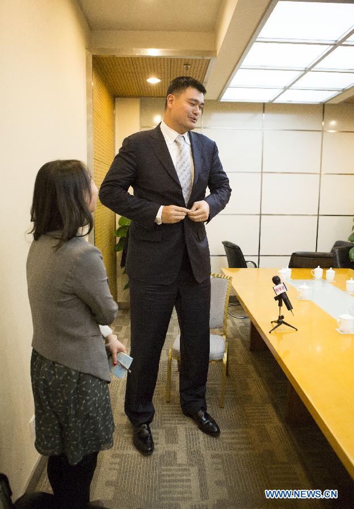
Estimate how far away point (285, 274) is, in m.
3.107
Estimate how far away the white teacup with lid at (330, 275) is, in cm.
312.5
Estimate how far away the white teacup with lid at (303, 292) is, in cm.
253.7
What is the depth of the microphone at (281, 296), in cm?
192.8
